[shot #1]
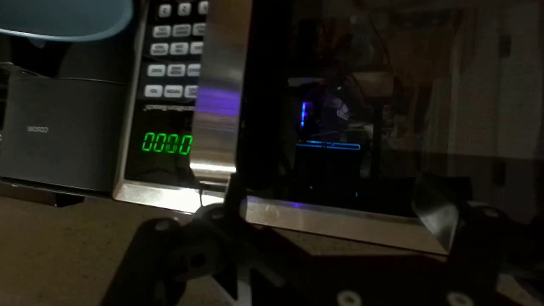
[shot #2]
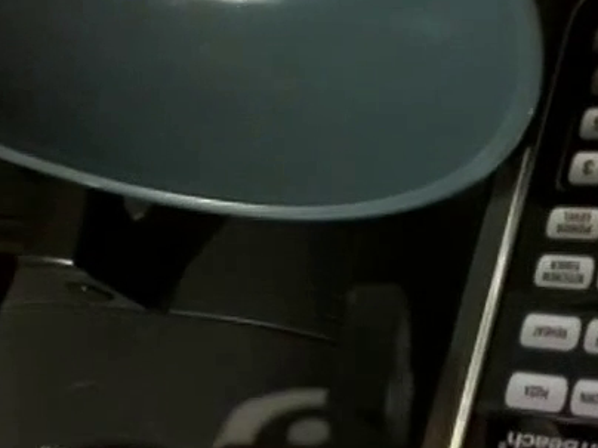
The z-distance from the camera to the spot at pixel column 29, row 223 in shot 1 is 762 mm.
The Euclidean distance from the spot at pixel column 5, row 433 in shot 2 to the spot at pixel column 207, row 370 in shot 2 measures 102 mm.
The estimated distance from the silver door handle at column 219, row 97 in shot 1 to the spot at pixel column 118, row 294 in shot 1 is 124 mm.
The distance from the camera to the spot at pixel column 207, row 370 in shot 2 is 437 mm.
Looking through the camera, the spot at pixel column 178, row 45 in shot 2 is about 415 mm away.
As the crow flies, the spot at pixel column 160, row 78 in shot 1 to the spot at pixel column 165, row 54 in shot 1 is 20 mm.
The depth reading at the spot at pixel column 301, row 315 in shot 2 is 426 mm.
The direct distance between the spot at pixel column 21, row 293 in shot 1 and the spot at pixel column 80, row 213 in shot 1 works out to 248 mm.
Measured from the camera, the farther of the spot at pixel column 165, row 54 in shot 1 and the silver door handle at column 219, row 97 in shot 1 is the spot at pixel column 165, row 54 in shot 1.
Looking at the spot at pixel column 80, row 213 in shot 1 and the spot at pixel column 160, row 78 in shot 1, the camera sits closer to the spot at pixel column 160, row 78 in shot 1.
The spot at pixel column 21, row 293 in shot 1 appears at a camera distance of 740 mm.
